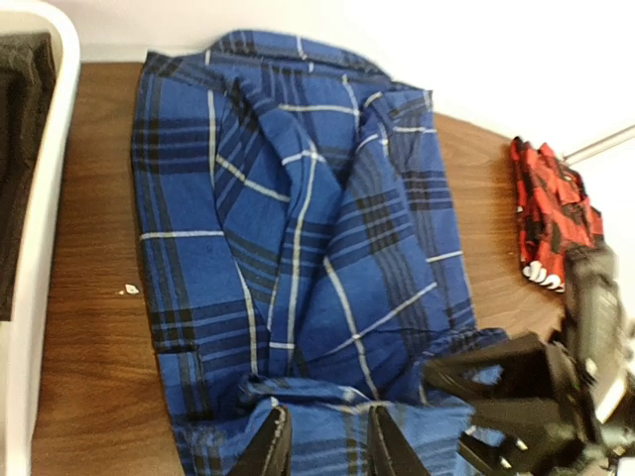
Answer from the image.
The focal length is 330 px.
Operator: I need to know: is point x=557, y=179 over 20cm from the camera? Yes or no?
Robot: Yes
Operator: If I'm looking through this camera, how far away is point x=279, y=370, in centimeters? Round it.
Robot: Approximately 19cm.
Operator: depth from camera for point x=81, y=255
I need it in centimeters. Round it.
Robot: Its depth is about 16cm.
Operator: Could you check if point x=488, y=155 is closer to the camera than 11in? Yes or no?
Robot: No
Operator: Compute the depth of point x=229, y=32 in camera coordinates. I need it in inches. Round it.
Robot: It's roughly 9in from the lens.
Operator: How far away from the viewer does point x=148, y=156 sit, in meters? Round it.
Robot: 0.19m, roughly.
